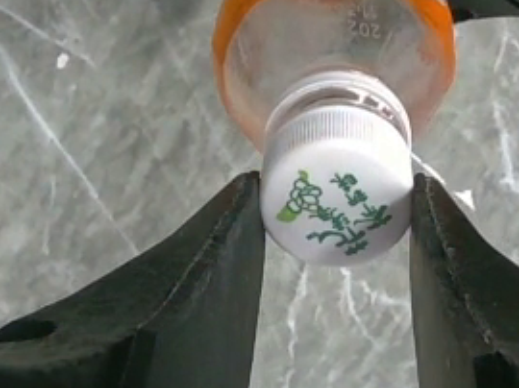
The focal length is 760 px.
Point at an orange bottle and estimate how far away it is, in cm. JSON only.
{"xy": [333, 47], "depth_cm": 17.1}
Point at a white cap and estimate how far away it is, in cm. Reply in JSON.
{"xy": [337, 154], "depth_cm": 13.3}
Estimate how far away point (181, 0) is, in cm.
42.1
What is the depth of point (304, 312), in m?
0.509
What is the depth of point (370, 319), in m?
0.538
